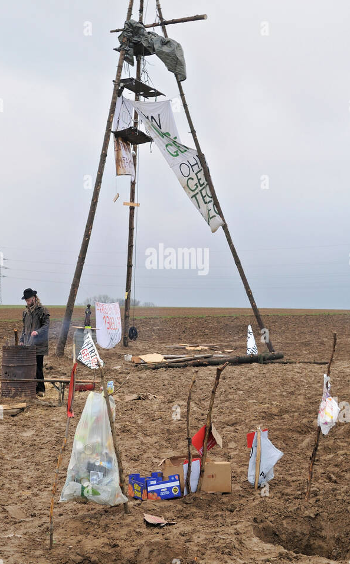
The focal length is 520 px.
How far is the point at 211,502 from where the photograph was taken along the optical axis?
5.20 meters

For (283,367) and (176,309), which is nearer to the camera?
(283,367)

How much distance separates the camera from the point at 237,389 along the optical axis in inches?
420

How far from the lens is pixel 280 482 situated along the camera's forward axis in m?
5.77

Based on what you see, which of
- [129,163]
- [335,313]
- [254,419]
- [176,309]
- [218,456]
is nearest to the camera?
[218,456]

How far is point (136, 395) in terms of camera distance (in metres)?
10.0

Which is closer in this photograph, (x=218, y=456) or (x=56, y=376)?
(x=218, y=456)

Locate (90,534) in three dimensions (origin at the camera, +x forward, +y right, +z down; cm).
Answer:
(447, -74, 220)

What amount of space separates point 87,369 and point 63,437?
5191 millimetres

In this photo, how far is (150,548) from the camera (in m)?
4.12

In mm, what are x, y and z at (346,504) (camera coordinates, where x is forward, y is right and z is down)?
(5115, 1708, 2215)

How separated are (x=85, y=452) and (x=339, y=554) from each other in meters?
2.48

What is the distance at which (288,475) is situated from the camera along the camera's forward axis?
604 cm

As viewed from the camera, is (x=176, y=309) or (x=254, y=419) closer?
(x=254, y=419)

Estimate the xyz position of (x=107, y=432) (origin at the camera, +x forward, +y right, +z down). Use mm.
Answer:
(5059, -660, 1477)

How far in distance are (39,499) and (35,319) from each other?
15.8 feet

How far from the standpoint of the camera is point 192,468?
213 inches

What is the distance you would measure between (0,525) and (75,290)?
9316 millimetres

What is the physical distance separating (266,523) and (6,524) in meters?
2.38

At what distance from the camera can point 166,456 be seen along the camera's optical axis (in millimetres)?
6541

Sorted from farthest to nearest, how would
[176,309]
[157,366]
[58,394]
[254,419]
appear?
[176,309] → [157,366] → [58,394] → [254,419]

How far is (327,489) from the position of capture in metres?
5.51

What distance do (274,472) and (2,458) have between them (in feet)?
11.1
